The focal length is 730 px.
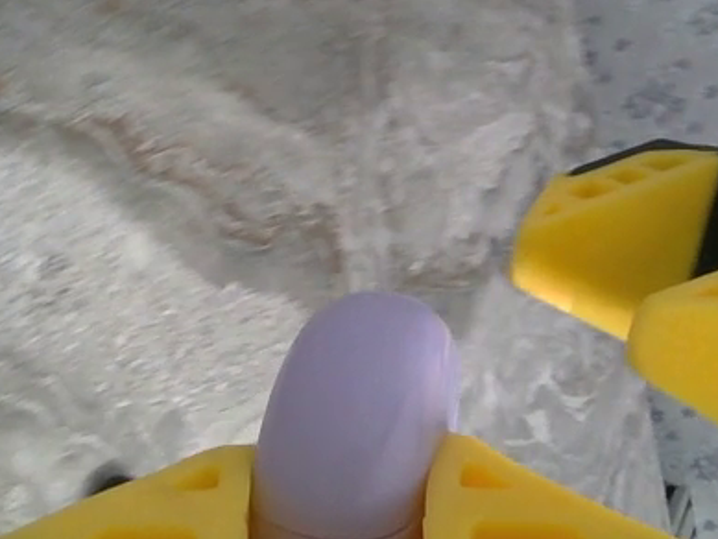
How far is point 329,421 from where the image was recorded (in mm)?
79

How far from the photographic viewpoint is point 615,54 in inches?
25.72

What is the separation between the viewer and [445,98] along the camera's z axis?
1.259ft

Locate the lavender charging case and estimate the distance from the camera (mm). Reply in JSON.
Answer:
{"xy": [357, 418], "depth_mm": 79}

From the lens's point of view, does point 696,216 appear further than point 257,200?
No

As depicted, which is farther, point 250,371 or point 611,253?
point 250,371

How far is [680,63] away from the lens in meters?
0.627

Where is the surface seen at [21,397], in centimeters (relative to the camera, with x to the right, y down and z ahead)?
(-8.5, 3.2, 18.1)

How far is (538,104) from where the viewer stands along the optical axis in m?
0.495

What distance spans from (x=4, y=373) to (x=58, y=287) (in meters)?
0.026

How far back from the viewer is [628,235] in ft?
0.614

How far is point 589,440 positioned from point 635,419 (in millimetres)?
115

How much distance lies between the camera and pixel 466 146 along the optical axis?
40.0 centimetres

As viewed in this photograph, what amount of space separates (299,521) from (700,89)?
0.651 metres

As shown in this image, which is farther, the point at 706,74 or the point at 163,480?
the point at 706,74

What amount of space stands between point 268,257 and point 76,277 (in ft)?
0.258

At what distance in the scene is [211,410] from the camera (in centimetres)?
23.3

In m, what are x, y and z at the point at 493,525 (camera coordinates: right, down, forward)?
(0.013, 0.024, 0.072)
